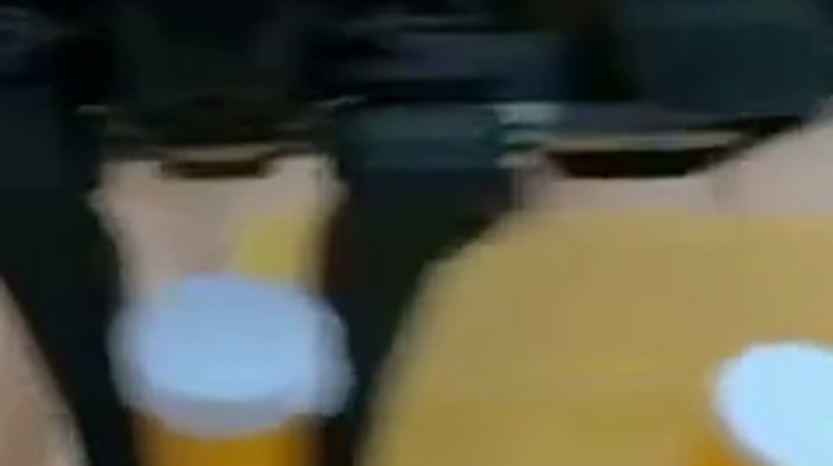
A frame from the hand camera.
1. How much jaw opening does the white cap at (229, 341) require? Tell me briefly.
0.029 m wide.
